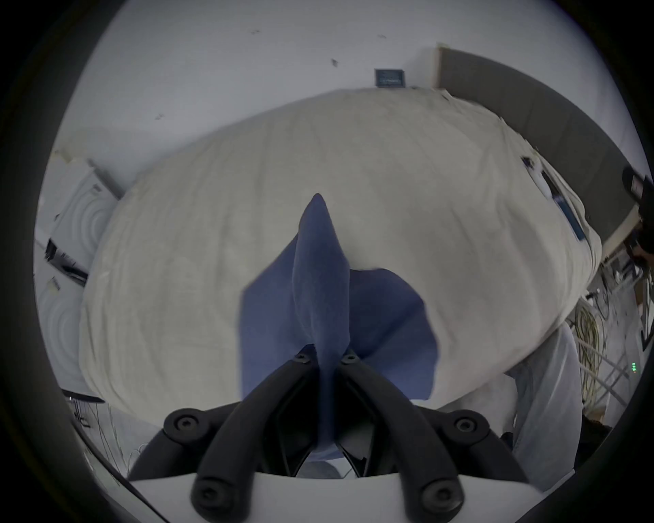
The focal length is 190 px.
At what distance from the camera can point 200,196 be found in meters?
0.42

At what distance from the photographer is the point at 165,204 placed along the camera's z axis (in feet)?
1.52

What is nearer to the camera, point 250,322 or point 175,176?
point 250,322

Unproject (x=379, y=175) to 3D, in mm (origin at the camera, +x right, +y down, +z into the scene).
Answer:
(105, -176, 355)

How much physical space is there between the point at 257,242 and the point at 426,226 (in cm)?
28.4

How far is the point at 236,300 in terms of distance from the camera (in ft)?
0.88

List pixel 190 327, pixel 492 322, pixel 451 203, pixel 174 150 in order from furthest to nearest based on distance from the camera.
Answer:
pixel 174 150, pixel 451 203, pixel 190 327, pixel 492 322

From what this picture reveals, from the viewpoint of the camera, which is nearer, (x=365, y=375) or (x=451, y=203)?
(x=365, y=375)

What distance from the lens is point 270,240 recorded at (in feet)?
1.02

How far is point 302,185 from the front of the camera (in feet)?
1.21

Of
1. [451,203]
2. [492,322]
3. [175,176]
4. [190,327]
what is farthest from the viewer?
[175,176]

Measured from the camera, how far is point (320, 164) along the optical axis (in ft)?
1.30

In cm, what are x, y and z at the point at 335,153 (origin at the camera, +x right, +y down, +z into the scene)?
(1.8, -25.8, 41.2)

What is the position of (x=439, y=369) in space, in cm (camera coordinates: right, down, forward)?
(13.8, 13.3, 18.9)

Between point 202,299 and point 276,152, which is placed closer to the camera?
point 202,299

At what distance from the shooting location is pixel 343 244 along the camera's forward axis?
29.0 centimetres

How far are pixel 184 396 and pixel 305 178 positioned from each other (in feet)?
1.52

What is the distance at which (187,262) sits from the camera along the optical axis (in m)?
0.32

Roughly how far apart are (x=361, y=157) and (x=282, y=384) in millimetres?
442

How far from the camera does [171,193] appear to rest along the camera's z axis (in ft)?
1.61

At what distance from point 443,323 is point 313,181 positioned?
0.34m

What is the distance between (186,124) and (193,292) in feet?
3.47

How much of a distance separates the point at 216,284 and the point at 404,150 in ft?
1.60
